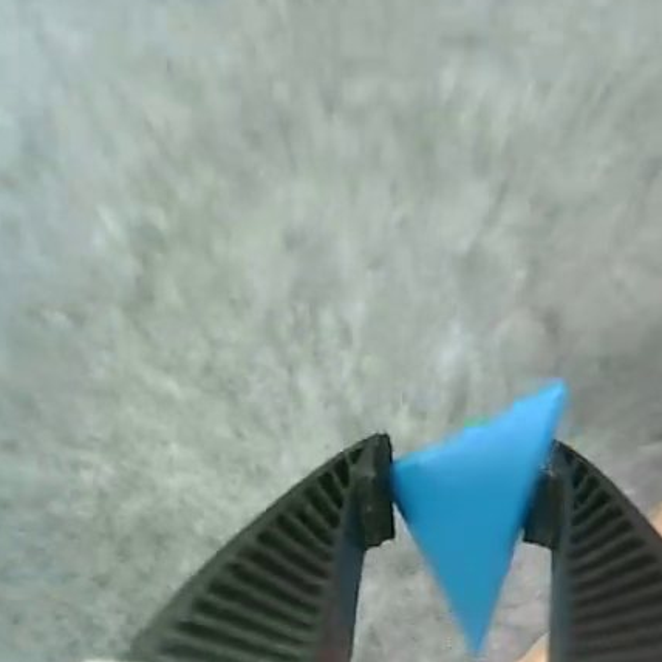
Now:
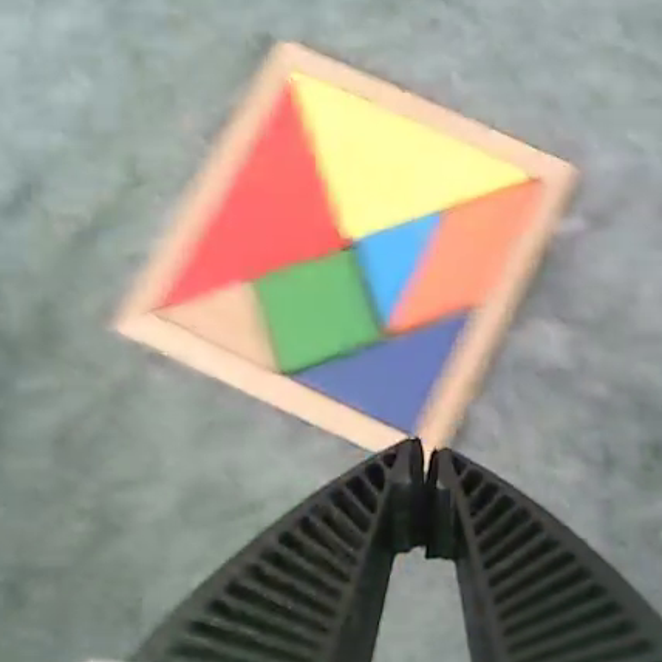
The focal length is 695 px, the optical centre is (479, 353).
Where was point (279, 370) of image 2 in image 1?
out of view
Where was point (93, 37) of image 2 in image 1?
[507, 242]
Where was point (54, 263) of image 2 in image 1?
[396, 573]
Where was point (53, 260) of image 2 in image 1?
[395, 568]
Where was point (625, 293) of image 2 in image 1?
out of view
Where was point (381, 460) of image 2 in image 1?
on the gripper
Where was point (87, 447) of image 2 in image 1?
out of view
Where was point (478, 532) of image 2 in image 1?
on the gripper
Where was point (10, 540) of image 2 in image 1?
out of view
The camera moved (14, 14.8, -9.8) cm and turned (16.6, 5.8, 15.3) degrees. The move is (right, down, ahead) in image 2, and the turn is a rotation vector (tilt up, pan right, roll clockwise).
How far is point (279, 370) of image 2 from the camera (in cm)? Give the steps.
Match in image 1: out of view, so can't triangulate
Depth by eye ≈ 24.2 cm
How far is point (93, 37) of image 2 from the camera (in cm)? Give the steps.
Match in image 1: (507, 242)
Lens distortion: small
With the camera's turn undone = (507, 242) rotated by (-16.6, -5.8, -15.3) degrees = (434, 449)
Shift in y = 449 - 37 = 412 px
Pixels from centre = 449 - 353 = 96 px
Depth = (focal length · move down - pixels from centre · move ahead) / shift = (695 · 14.8 - 96 · (-9.8)) / 412 = (10286 - (-940.8)) / 412 = 11226.8 / 412 = 27.2 cm
